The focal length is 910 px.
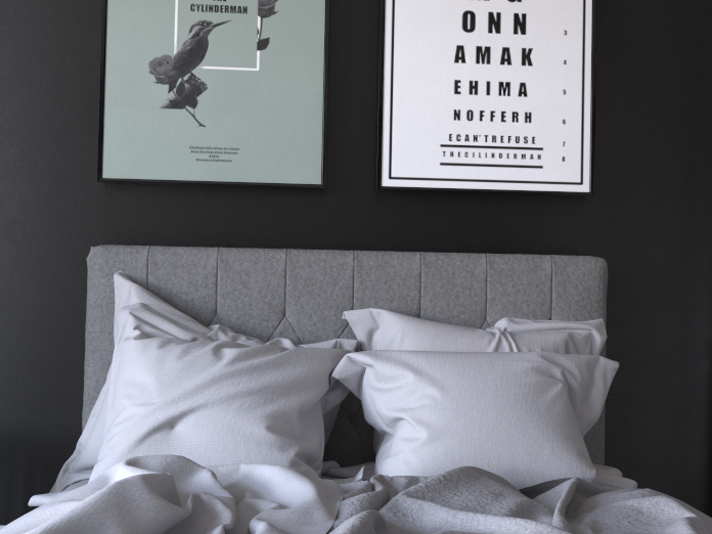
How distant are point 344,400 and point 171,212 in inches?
35.6

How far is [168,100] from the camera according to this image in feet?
10.4

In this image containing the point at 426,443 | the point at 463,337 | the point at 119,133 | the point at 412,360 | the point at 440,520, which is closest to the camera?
the point at 440,520

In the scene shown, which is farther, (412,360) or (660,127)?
(660,127)

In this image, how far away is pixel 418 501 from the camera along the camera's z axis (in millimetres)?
1964

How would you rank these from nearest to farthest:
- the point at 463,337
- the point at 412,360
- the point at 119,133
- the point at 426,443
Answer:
1. the point at 426,443
2. the point at 412,360
3. the point at 463,337
4. the point at 119,133

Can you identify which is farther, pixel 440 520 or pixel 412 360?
pixel 412 360

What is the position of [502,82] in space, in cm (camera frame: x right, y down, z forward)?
(53, -67, 324)

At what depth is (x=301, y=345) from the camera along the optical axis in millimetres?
2976

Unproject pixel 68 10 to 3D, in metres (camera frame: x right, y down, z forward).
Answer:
(-1.01, -0.90, 3.22)

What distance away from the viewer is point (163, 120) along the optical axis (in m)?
3.18

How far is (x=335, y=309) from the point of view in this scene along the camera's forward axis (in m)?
3.08

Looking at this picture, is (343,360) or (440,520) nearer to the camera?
(440,520)

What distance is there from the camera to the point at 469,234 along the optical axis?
328cm

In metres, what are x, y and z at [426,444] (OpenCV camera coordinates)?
(0.19, 0.48, 2.47)

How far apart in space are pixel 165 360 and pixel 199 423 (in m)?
0.25

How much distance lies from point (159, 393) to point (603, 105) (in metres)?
1.90

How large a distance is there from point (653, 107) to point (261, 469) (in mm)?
2087

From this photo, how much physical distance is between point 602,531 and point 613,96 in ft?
6.14

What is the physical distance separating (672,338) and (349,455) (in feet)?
4.17

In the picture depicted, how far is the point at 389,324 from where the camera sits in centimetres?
297

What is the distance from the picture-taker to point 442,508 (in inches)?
75.4

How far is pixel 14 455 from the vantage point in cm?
320
